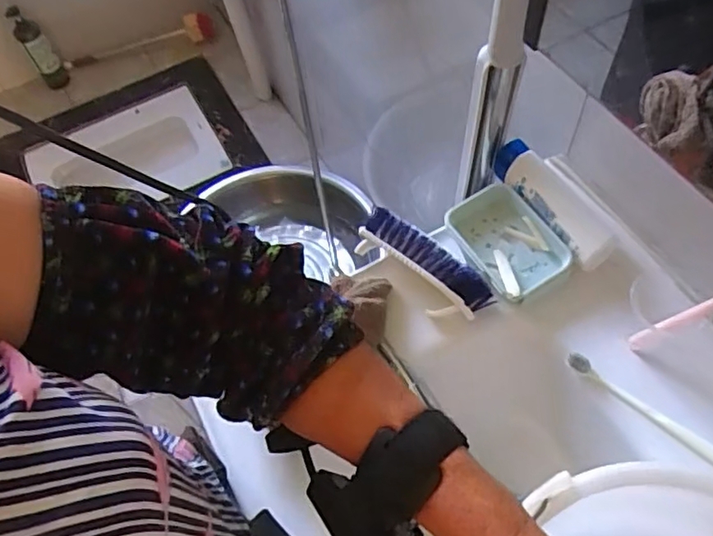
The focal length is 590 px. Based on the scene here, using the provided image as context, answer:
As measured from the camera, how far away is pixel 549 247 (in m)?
0.63

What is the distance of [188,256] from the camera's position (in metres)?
0.27

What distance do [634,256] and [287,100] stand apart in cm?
146.0

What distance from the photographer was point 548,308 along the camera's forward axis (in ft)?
1.99

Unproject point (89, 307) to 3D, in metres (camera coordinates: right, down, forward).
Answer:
(-0.112, 0.017, 0.249)

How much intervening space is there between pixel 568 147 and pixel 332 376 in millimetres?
487

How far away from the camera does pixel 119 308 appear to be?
0.837 ft

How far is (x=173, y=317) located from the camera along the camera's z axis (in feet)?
0.93

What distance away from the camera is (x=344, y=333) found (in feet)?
1.00

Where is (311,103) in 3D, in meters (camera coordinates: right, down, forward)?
(-0.131, -0.481, 1.732)

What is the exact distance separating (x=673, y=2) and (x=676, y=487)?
1.51 meters

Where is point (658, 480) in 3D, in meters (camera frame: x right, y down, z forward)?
(0.219, 0.154, 0.430)

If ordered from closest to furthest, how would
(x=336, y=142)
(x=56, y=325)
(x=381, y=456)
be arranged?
(x=56, y=325) < (x=381, y=456) < (x=336, y=142)

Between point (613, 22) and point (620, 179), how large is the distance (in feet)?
5.12

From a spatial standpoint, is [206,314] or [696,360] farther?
[696,360]

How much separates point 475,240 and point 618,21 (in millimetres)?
1647

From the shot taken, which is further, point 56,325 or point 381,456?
point 381,456

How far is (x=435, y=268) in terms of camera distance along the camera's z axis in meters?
0.59

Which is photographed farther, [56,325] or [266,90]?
[266,90]

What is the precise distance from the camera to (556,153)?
67.5cm

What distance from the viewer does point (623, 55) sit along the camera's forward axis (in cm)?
173.1

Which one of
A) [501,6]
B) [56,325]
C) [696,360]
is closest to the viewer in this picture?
[56,325]

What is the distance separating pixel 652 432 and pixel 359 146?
1359mm
